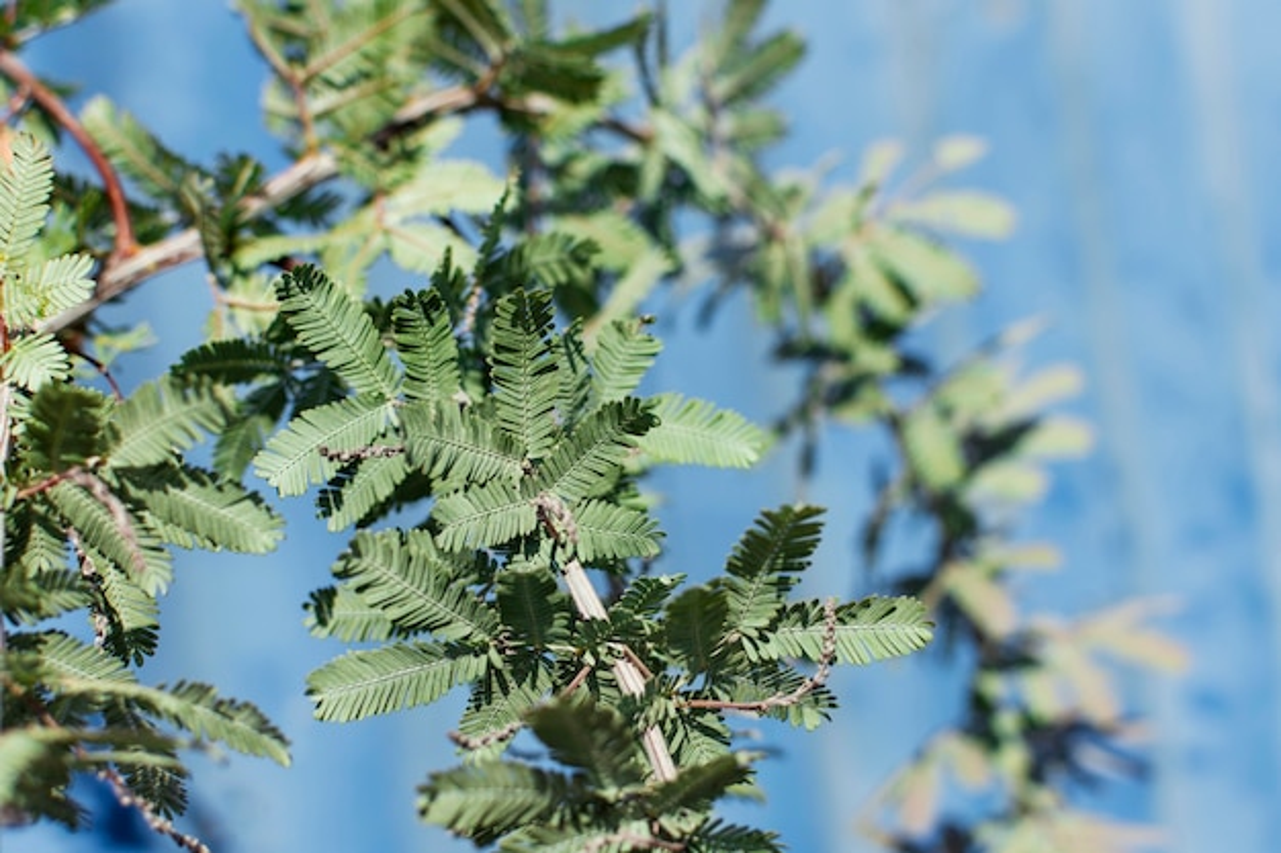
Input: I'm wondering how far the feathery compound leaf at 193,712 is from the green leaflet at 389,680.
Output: Around 0.028 meters
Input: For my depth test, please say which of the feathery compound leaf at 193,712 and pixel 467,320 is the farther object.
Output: Pixel 467,320
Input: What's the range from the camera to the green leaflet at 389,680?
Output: Around 0.246 meters
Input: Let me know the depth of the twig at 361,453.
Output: Around 0.251 meters
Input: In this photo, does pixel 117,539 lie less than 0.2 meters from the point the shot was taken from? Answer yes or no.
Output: No
